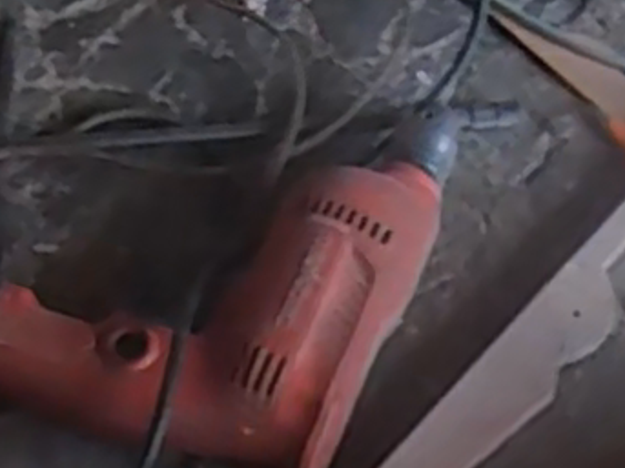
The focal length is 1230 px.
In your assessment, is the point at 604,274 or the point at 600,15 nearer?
the point at 604,274

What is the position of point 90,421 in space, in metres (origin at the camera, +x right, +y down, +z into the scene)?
(-0.096, 0.081, 0.539)

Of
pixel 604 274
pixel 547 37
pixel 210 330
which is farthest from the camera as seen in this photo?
pixel 547 37

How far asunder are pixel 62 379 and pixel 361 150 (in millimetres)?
204

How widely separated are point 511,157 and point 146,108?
204 mm

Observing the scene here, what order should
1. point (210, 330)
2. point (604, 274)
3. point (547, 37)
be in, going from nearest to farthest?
1. point (210, 330)
2. point (604, 274)
3. point (547, 37)

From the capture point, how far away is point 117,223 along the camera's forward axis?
25.11 inches

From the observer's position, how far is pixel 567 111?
2.215 feet

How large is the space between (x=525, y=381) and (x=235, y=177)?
0.18 meters

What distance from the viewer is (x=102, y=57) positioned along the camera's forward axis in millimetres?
707

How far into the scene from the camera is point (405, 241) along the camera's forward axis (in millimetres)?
580

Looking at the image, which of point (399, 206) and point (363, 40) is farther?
point (363, 40)

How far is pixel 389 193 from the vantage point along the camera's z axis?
23.08 inches

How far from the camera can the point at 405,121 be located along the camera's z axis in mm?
653

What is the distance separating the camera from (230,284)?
563mm

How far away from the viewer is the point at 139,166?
0.66 meters

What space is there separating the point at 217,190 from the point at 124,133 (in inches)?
3.16

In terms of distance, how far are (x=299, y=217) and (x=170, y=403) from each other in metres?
0.11

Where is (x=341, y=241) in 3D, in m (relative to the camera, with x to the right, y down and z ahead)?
(0.013, 0.003, 0.562)

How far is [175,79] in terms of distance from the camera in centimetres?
69.8

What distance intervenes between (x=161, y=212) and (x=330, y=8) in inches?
7.11

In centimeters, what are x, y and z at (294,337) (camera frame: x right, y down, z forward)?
(-0.8, 4.5, 53.7)

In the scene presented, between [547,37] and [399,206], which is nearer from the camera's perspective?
[399,206]
